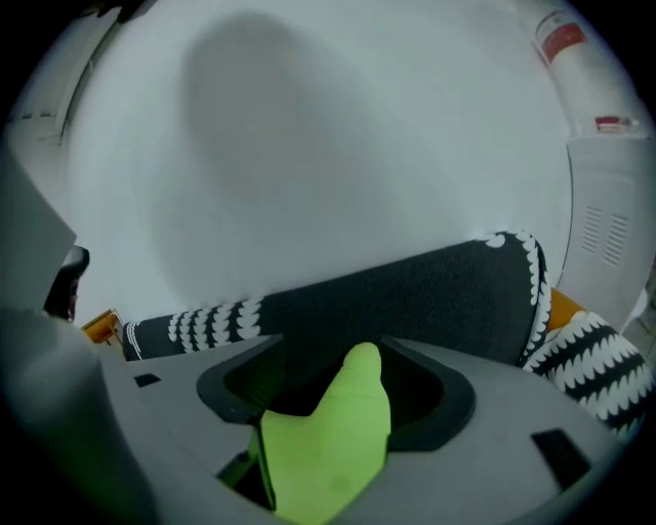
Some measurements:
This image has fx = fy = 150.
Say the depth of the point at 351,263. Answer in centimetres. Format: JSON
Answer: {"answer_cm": 21.6}
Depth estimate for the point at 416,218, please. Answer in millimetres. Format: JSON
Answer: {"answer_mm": 186}
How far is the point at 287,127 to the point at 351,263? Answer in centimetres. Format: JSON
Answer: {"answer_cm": 19.9}
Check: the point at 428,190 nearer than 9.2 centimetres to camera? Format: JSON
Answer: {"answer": false}
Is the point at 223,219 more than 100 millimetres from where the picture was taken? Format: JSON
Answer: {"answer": true}
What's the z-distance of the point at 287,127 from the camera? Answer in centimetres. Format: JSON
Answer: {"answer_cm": 15.5}
